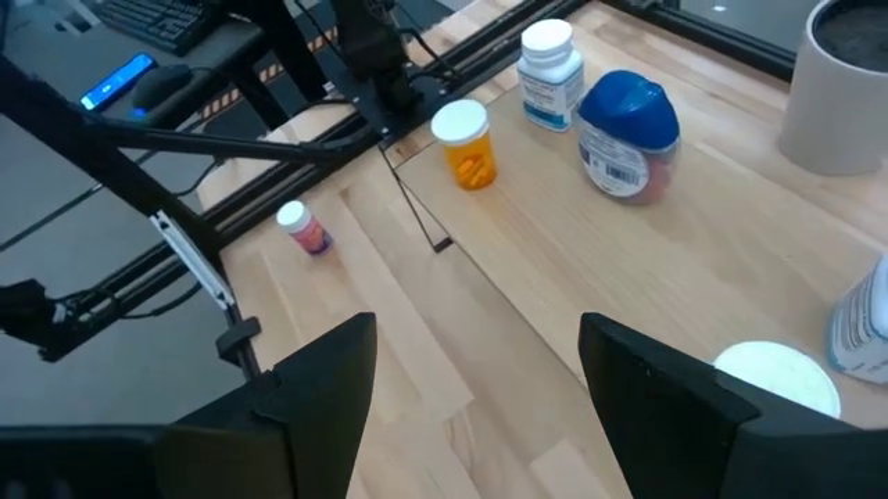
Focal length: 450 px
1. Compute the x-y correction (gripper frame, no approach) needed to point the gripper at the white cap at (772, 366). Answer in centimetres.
Right: 12.4 centimetres, down: 5.1 centimetres.
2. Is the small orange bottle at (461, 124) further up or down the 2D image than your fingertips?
Up.
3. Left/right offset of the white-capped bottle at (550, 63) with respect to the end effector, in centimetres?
Right: 7.7 centimetres.
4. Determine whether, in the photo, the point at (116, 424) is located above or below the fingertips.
Below.
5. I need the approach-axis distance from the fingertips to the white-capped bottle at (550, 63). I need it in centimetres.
29.0 centimetres.
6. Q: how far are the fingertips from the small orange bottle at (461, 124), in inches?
10.6 inches.
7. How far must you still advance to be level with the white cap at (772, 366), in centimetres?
5.8 centimetres.
